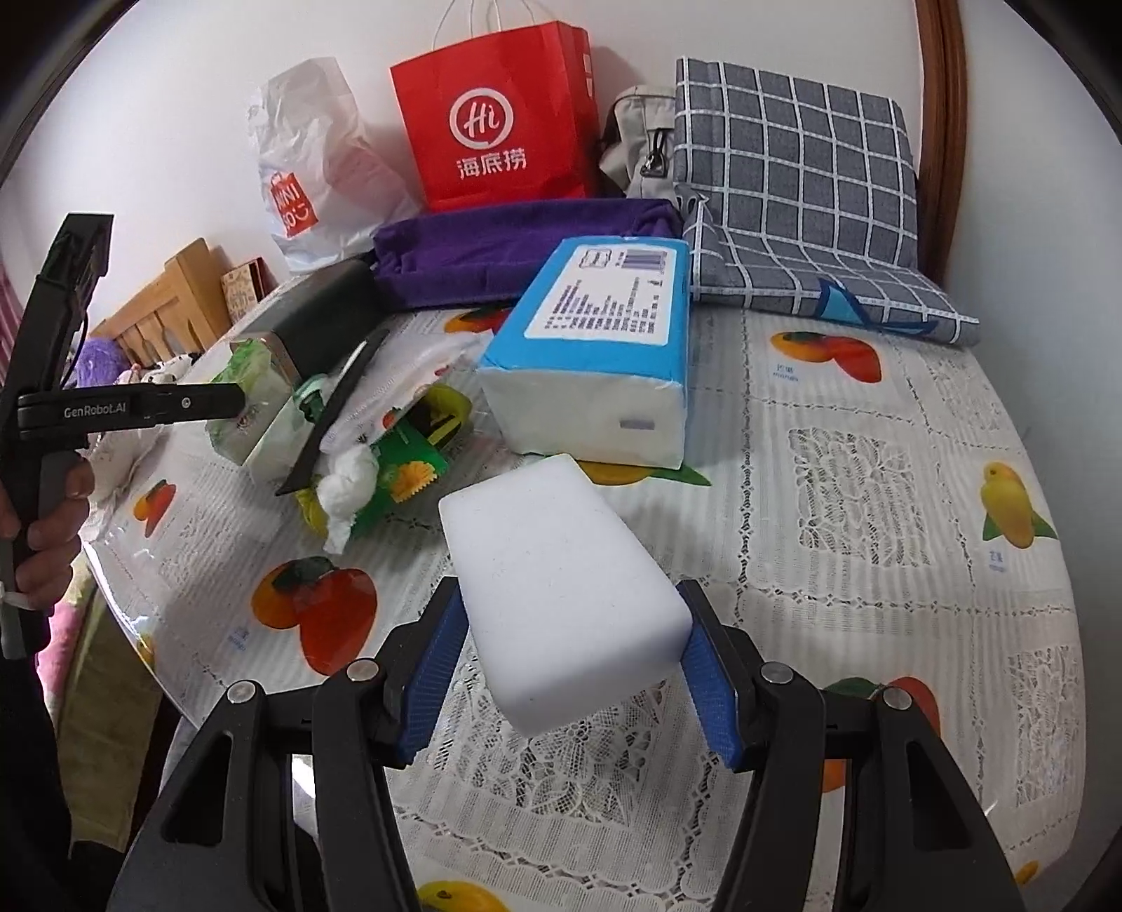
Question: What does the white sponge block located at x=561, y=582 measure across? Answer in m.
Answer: Something like 0.049 metres.

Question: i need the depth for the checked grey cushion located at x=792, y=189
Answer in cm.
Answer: About 31.4 centimetres.

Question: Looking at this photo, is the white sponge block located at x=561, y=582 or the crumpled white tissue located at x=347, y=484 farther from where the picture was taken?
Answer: It would be the crumpled white tissue.

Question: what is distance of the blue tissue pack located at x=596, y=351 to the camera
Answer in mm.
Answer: About 174 millimetres.

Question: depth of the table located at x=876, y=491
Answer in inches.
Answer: Approximately 7.0 inches.

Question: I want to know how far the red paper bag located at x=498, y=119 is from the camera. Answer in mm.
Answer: 380 millimetres from the camera.

